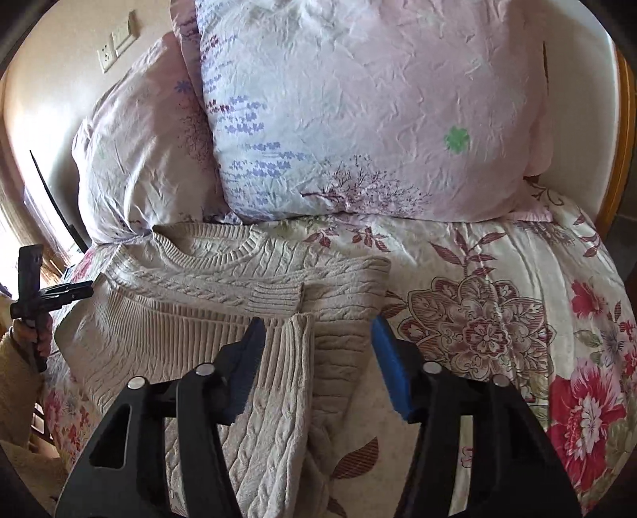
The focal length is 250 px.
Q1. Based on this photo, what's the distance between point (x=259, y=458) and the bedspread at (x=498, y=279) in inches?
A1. roughly 9.8 inches

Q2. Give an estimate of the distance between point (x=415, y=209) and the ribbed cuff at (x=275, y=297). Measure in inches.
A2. roughly 6.7 inches

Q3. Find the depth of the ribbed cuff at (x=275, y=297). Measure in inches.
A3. roughly 8.3 inches

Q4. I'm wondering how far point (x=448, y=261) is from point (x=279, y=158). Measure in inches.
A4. roughly 8.0 inches

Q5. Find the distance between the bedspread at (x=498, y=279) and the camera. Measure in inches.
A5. roughly 7.4 inches

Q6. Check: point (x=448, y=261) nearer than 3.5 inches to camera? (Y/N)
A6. N

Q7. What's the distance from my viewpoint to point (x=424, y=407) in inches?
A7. roughly 2.4 inches

